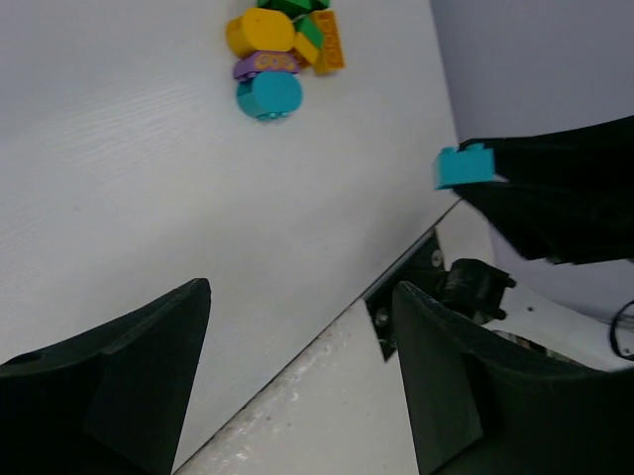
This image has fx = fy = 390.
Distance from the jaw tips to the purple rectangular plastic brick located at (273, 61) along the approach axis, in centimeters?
About 29.6 centimeters.
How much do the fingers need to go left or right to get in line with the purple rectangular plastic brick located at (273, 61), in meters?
Roughly 0.034 meters to the left for the purple rectangular plastic brick located at (273, 61).
